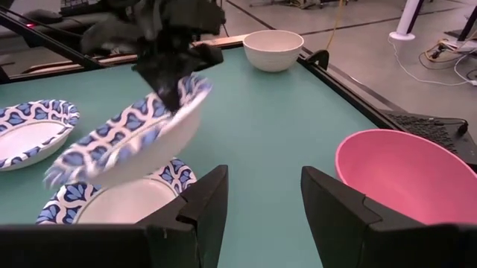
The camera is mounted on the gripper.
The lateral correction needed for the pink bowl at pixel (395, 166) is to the right.
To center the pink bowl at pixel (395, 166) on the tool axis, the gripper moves 7.9 in to the right and 4.0 in down.
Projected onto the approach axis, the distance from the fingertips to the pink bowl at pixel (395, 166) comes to 8.0 in.
